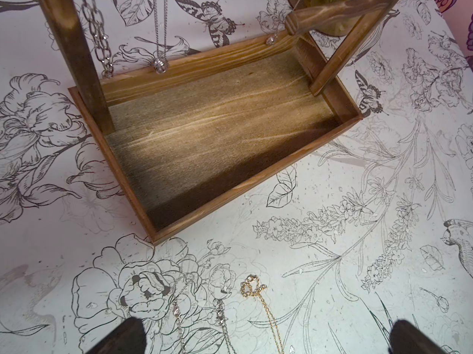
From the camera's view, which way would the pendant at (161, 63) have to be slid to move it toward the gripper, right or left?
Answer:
Right.
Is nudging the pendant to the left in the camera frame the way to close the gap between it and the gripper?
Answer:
No.
